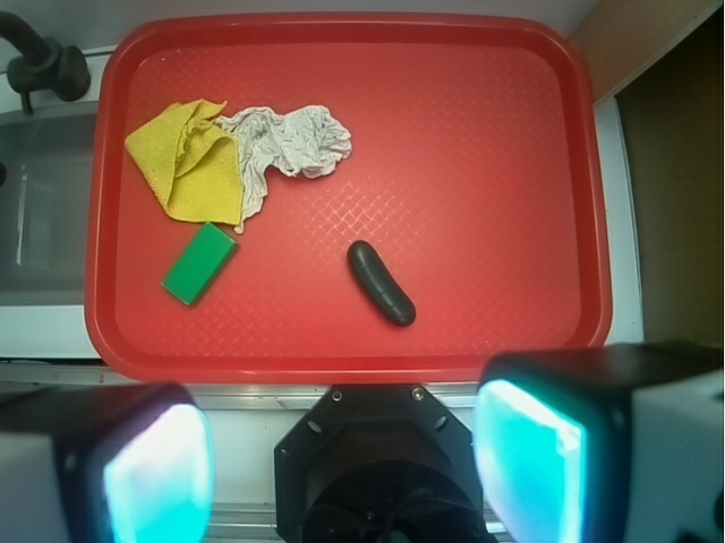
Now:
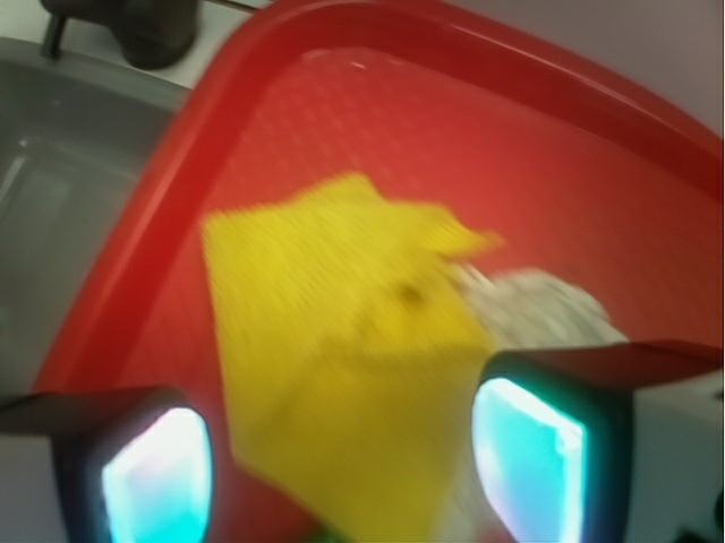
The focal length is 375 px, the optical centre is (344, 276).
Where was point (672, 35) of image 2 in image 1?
out of view
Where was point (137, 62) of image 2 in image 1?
[69, 99]
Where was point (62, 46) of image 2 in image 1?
[32, 106]
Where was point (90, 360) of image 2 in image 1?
[107, 210]
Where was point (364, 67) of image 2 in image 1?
[166, 59]
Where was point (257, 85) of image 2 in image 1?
[125, 86]
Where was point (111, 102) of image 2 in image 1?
[66, 121]
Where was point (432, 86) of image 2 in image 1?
[197, 54]
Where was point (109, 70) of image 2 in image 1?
[58, 108]
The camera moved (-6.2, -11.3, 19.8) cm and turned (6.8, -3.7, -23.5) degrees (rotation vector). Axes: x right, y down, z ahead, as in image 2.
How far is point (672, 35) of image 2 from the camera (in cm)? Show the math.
In image 1: out of view, so can't triangulate
Estimated depth ~ 11.8 cm
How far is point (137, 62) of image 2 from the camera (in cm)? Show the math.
In image 1: (69, 99)
Lens distortion: too large to triangulate
Estimated depth ~ 14.9 cm
